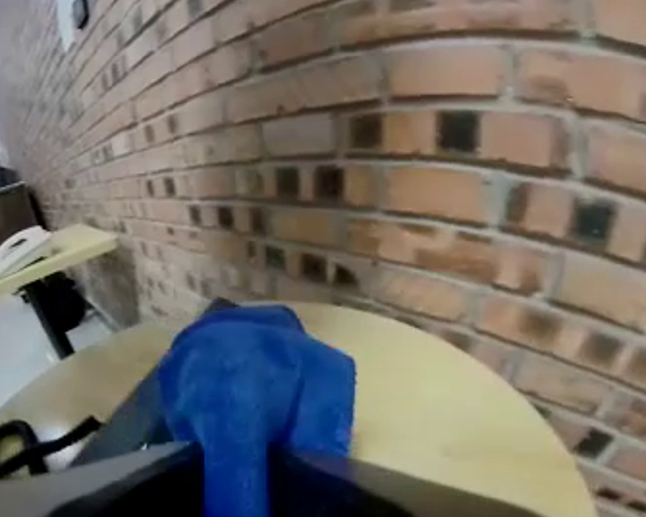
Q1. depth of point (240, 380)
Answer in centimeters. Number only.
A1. 9.6

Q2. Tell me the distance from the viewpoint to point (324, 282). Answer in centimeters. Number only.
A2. 44.4

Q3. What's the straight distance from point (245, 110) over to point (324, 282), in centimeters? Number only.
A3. 28.1

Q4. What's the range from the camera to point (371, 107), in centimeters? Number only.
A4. 32.4

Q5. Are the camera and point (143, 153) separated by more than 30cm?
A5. yes

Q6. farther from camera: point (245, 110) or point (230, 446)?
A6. point (245, 110)

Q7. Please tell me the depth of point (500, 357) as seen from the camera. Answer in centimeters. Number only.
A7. 33.6

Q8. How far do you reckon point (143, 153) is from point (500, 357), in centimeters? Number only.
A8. 76.5

